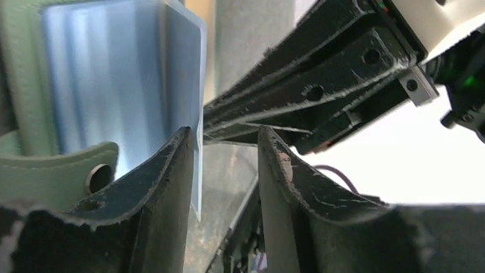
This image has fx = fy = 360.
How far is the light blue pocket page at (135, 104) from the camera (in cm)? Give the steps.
True size ≈ 5.6 cm
Edge pixels: (54, 102), (202, 106)
Size in the image = √((202 - 54)² + (106 - 102)²) = 148 px
Distance = focal length · true size / size in the image = 360 · 5.6 / 148 = 13.6 cm
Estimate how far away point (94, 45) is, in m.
0.135
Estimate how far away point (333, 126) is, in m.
0.213
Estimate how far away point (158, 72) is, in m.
0.171
